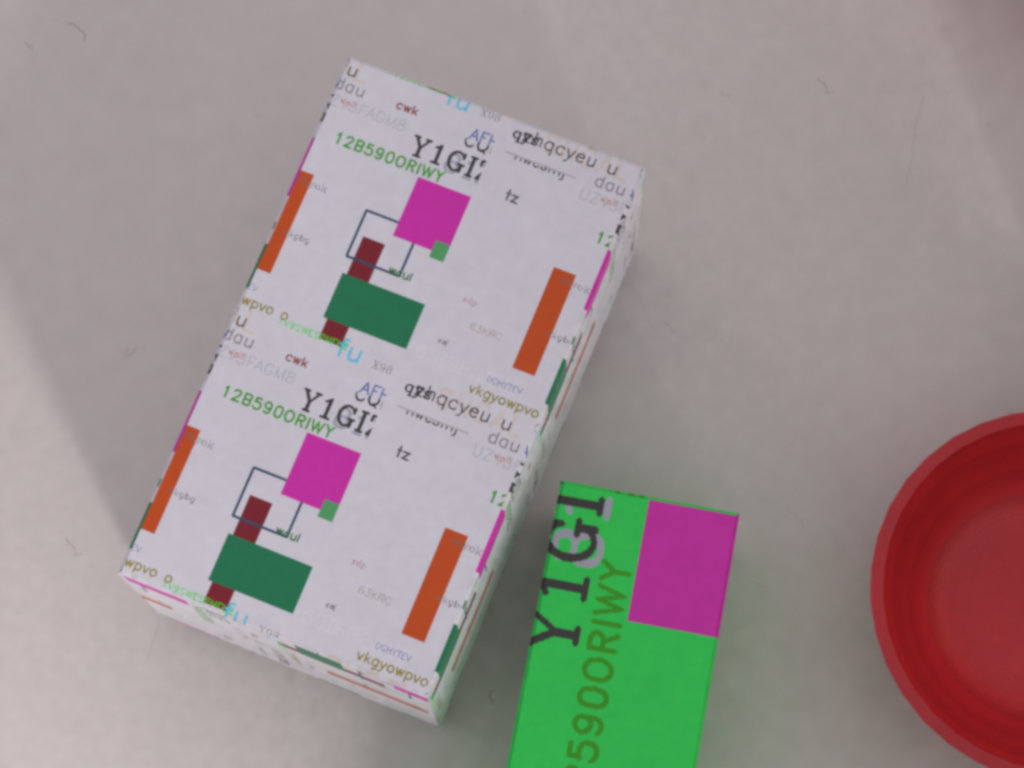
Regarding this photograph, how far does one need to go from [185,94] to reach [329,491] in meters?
0.14

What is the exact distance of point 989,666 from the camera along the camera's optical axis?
0.57 metres

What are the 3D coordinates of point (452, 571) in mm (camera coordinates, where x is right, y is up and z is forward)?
(-13, -41, 524)

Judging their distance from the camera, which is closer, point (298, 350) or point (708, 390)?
point (298, 350)

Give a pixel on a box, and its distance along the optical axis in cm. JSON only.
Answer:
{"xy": [389, 391], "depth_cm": 53.4}

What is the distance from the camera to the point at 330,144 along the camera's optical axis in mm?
548

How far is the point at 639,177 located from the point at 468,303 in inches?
1.91

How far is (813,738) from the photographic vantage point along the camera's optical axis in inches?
22.65

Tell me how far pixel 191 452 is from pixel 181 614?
49 mm

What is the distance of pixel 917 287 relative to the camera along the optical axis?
0.60 meters

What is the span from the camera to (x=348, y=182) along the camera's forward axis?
0.55 meters

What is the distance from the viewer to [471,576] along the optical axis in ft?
1.72

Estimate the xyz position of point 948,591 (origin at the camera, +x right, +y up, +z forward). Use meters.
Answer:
(0.105, -0.050, 0.579)

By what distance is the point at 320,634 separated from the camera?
52.1 cm

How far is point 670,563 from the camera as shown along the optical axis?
0.55m

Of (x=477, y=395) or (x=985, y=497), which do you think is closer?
(x=477, y=395)

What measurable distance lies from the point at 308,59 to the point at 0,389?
114mm

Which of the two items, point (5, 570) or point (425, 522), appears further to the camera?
point (5, 570)
